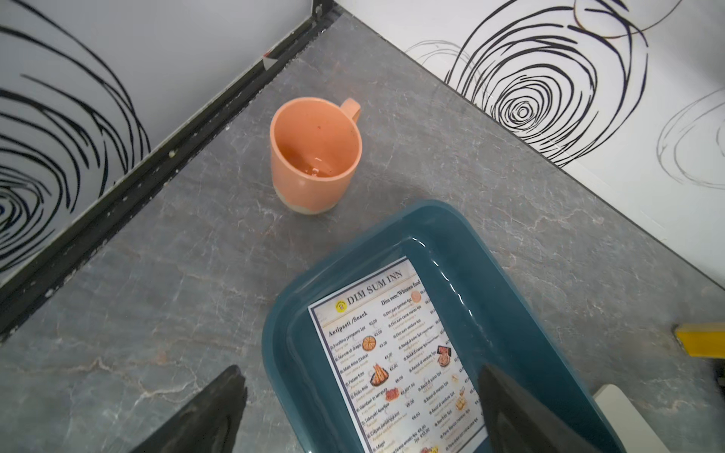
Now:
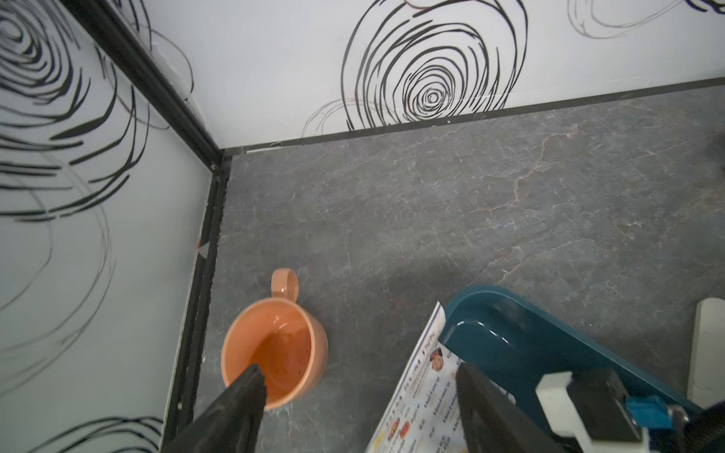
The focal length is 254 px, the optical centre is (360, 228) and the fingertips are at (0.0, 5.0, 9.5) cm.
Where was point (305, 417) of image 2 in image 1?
[286, 233]
